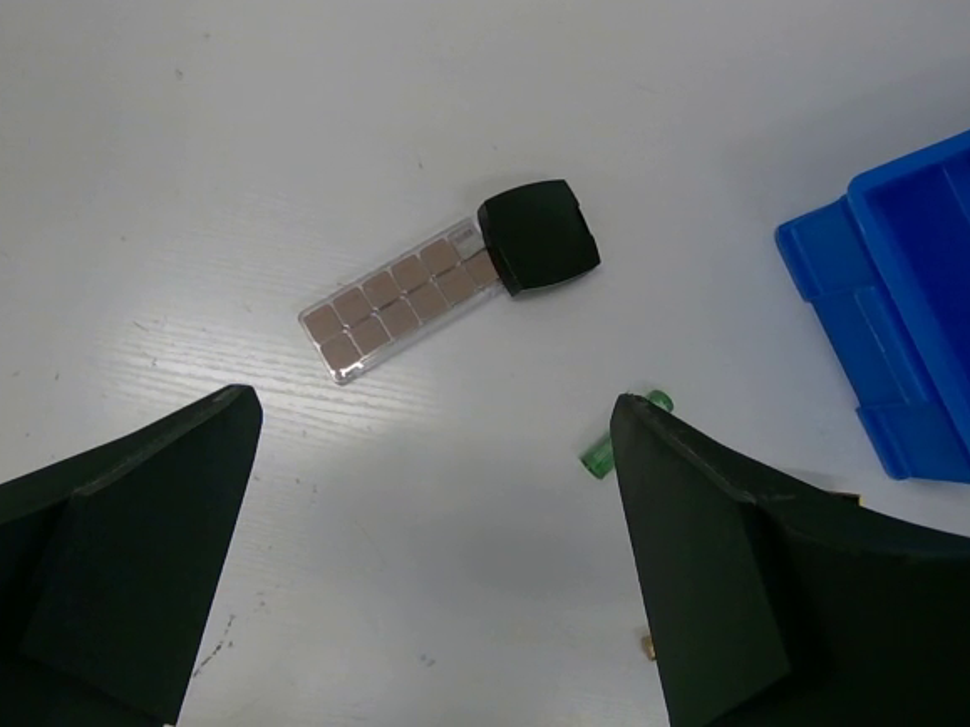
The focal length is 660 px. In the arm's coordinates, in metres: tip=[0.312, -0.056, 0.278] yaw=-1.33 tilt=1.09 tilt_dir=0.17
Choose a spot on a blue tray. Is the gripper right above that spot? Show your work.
Blue tray: pixel (890, 262)
Where the gripper would land: (391, 441)
Gap right in the picture ≈ 0.277 m
Gap up in the picture ≈ 0.100 m
Picture right, in the arm's axes = (cos(yaw), sin(yaw)) = (cos(-1.33), sin(-1.33)) = (0.238, -0.971)
Picture up, in the arm's axes = (-sin(yaw), cos(yaw)) = (0.971, 0.238)
Move = gap right · picture right + gap up · picture up = 0.277 · (0.238, -0.971) + 0.100 · (0.971, 0.238) = (0.163, -0.245) m
New position = tip + move = (0.312, -0.056) + (0.163, -0.245) = (0.475, -0.301) m
Distance to move = √(0.163² + (-0.245)²) = 0.294 m
Lined up (within 0.02 m)? 0.294 ≥ 0.02, so no
